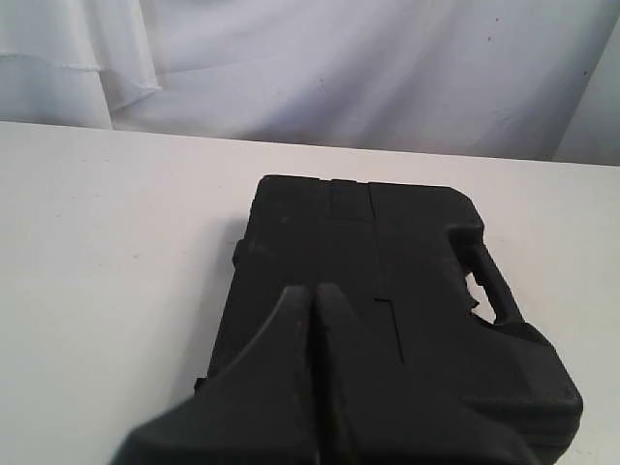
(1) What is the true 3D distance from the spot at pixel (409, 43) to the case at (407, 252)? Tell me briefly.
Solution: ~54.7 centimeters
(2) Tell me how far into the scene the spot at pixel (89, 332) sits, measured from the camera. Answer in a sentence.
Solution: Its depth is about 36.3 centimeters.
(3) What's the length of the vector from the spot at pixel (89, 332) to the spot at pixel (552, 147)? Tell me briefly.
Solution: Looks like 84.7 centimeters.
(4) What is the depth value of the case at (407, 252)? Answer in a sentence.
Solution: That's 35.0 centimeters.
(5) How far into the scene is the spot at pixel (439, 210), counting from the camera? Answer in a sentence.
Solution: I'd say 41.2 centimeters.
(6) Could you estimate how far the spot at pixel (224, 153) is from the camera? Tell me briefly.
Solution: About 66.0 centimeters.
